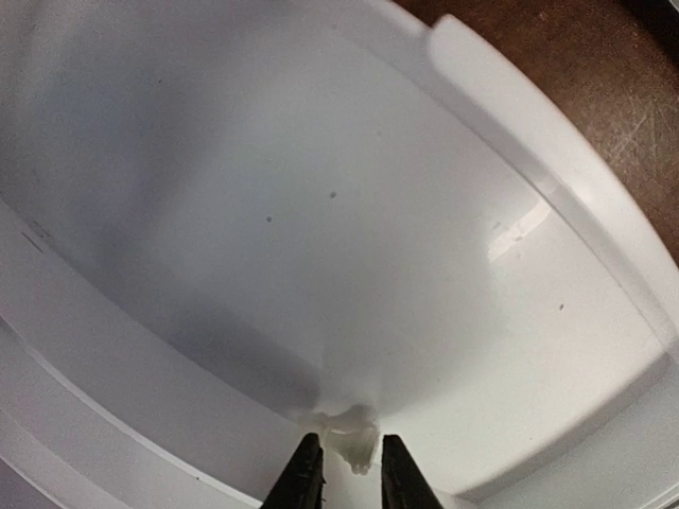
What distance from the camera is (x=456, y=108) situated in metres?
0.064

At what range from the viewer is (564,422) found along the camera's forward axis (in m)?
0.098

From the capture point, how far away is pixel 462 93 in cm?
6.3

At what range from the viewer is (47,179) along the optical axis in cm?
8.0

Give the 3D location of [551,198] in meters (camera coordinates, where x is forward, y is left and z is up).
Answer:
(0.069, -0.044, 0.015)

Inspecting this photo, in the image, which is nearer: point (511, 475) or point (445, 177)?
point (445, 177)

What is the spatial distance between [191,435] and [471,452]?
0.091m

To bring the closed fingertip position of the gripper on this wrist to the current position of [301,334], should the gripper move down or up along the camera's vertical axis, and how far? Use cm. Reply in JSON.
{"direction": "up", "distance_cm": 3.5}

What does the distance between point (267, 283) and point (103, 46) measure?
0.249 ft

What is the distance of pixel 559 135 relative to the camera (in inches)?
2.56

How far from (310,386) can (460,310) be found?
49 millimetres

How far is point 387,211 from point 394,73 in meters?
0.029

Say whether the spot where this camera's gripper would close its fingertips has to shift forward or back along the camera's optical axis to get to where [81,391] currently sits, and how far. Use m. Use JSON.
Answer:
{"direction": "back", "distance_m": 0.023}

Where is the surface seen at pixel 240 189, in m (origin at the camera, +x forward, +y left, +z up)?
(0.076, 0.024, 0.017)

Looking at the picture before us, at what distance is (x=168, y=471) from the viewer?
0.437 feet

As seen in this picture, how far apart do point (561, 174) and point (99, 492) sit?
0.647 ft

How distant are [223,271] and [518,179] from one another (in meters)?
0.073

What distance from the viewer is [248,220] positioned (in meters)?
0.079

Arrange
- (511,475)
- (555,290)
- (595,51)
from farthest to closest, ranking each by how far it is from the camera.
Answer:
(511,475), (555,290), (595,51)

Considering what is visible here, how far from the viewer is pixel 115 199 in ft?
0.266

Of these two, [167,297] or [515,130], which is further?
[167,297]

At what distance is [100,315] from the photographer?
0.090 m

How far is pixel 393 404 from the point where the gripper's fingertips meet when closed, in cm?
1.8

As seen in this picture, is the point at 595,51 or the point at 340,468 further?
the point at 340,468

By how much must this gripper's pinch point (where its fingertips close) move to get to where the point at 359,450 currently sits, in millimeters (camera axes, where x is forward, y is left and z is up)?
(9, -2, -5)

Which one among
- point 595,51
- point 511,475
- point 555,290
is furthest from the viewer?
point 511,475

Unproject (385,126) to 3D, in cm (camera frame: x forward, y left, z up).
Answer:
(6.7, -0.7, 2.8)
